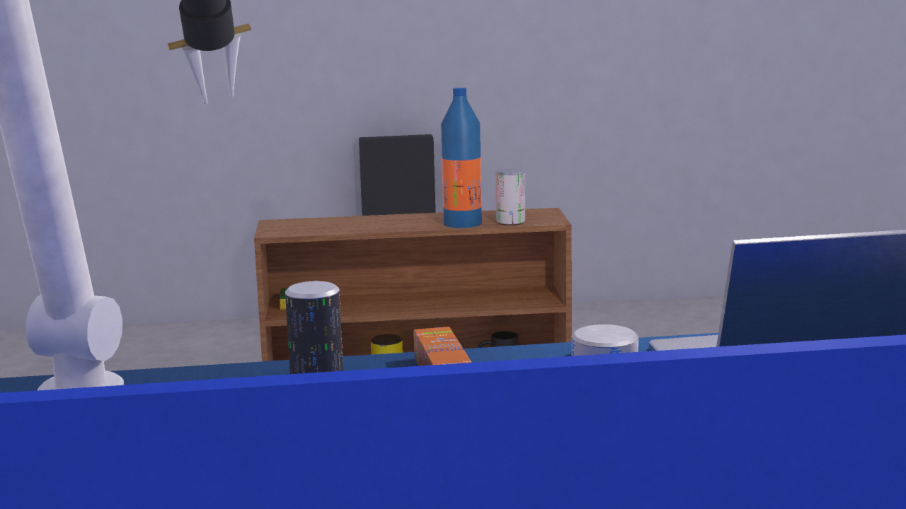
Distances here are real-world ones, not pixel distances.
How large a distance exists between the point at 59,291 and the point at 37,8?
135.97 inches

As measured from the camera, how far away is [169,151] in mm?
4795

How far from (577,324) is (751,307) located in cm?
339.2

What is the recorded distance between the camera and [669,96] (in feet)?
16.07

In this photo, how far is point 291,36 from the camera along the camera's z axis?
4.73m

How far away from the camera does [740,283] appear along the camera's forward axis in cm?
139.8

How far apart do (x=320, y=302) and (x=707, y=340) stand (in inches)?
20.27

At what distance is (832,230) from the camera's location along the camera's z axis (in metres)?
5.08

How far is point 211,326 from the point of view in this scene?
16.024 ft

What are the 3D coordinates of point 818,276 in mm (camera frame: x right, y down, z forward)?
(396, 24, 1409)

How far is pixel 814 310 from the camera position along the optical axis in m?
1.43

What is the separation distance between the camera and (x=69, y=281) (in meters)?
1.47

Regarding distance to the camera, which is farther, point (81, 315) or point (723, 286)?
point (723, 286)

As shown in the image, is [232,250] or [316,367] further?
[232,250]

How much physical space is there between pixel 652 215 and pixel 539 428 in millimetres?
4212

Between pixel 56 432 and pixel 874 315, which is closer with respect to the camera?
pixel 56 432

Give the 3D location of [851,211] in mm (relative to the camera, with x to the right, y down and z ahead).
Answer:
(1553, -170, 5072)
